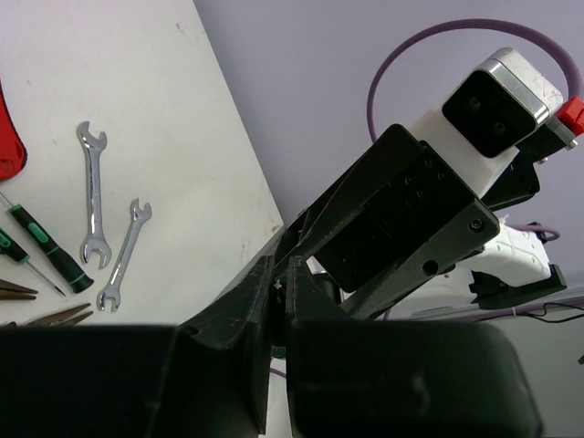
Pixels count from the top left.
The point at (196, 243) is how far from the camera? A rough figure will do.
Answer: Estimated at 54 centimetres.
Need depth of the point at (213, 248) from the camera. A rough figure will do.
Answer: Close to 57 centimetres.
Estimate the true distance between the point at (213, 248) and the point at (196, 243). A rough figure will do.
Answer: roughly 4 centimetres
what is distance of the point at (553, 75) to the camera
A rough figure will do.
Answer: It's about 60 centimetres away.
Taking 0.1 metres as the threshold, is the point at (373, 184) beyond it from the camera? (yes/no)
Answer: yes
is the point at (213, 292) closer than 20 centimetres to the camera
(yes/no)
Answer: no
